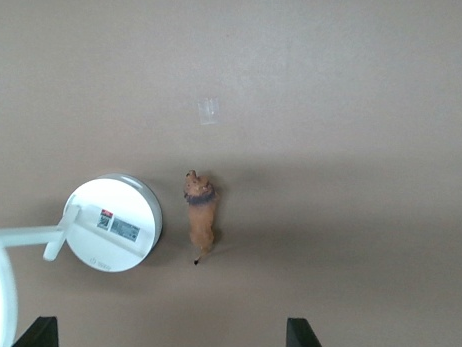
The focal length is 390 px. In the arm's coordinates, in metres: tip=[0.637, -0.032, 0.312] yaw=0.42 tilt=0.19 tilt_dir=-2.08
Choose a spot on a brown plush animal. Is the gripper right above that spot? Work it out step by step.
Brown plush animal: pixel (200, 195)
Where the gripper would land: (228, 179)
Offset right in the picture: about -0.023 m
Offset up in the picture: about -0.003 m
Picture right, in the arm's axes = (cos(yaw), sin(yaw)) = (cos(0.42), sin(0.42)) = (0.913, 0.408)
Picture up, in the arm's axes = (-sin(yaw), cos(yaw)) = (-0.408, 0.913)
Move = offset right * picture right + offset up * picture up = -0.023 * (0.913, 0.408) + (-0.003) * (-0.408, 0.913) = (-0.020, -0.012) m
Goal = tip + move = (0.637, -0.032) + (-0.020, -0.012) = (0.617, -0.044) m
Length of the move = sqrt((-0.020)^2 + (-0.012)^2) = 0.023 m
Lined up (within 0.02 m)? 0.023 >= 0.02, so no
